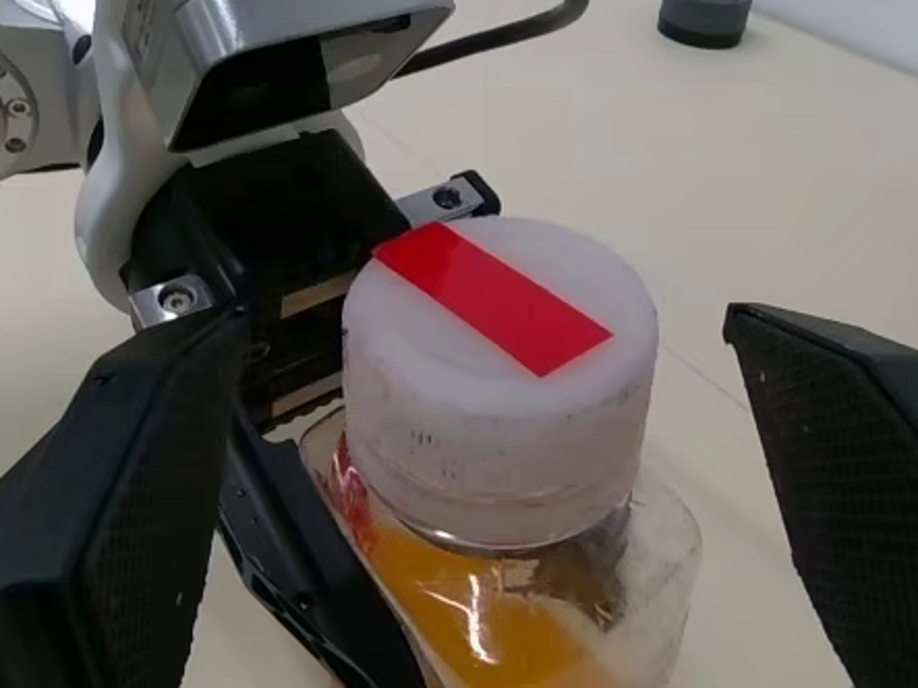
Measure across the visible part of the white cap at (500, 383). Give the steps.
Real size ≈ 4.0 cm
Endpoints: (345, 383), (651, 383)
Size in pixels = 651 - 345 = 306 px
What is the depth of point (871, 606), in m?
0.073
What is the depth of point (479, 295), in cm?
10.9
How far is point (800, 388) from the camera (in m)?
0.086
